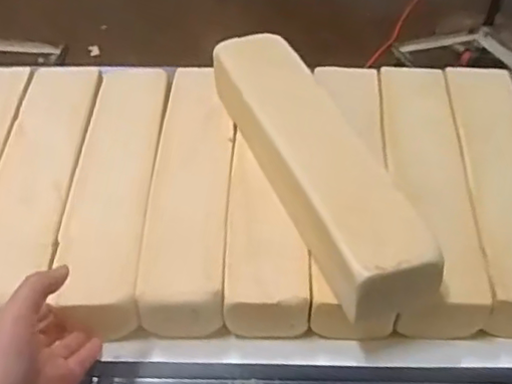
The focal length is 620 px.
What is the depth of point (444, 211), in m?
0.621
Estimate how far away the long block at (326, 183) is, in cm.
58.2
